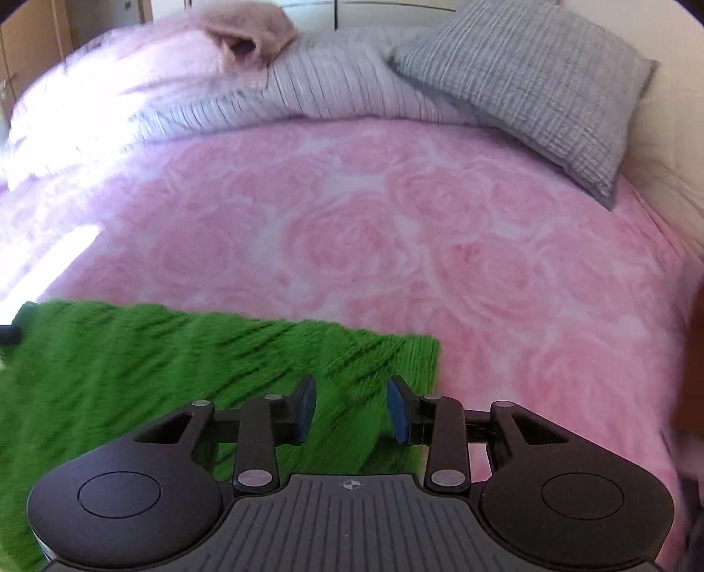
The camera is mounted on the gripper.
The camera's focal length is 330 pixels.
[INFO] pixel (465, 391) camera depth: 0.187 m
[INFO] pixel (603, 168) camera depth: 0.293 m
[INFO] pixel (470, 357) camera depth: 0.200 m
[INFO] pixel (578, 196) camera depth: 0.321 m
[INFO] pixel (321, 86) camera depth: 0.422 m
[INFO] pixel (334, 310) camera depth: 0.228 m
